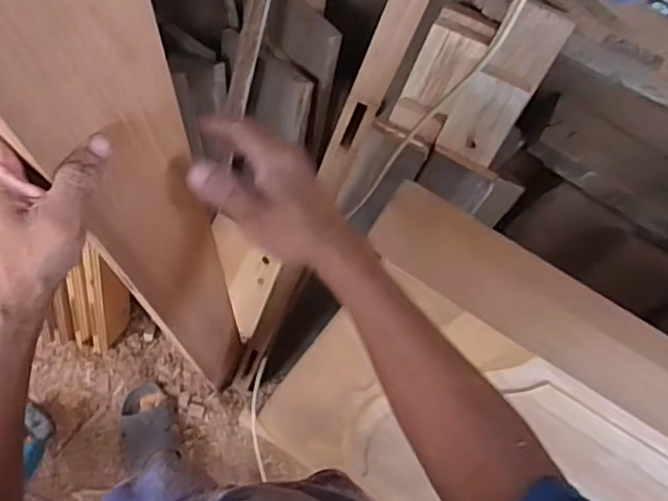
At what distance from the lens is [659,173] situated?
1080 millimetres

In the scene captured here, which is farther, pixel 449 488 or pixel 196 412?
pixel 196 412

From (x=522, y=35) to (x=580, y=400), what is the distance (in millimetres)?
497

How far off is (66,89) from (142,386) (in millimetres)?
1155

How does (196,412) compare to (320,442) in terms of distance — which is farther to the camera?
(196,412)

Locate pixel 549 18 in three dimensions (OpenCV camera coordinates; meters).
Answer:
(0.297, -0.324, 0.851)

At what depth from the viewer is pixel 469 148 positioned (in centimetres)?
97.2

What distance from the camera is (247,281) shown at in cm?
133.2

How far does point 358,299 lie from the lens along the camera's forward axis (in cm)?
45.8

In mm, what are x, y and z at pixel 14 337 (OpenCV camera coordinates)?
(-194, 53, 362)

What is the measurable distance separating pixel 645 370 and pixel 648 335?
0.033m

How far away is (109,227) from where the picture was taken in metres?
0.450

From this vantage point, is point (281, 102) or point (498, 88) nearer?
point (498, 88)

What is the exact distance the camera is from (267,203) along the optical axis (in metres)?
0.452

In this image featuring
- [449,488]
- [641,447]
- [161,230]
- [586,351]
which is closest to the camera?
[449,488]

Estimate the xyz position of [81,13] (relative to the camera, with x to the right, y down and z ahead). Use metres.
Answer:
(-0.124, -0.116, 0.278)

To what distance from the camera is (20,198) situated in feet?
1.118

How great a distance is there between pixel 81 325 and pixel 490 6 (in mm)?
1021

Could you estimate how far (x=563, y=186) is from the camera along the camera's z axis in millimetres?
1172

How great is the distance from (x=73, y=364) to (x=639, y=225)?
46.24 inches

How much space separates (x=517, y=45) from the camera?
896mm

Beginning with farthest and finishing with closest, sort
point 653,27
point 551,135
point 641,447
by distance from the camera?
point 551,135, point 653,27, point 641,447

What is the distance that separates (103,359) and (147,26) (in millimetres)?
1177
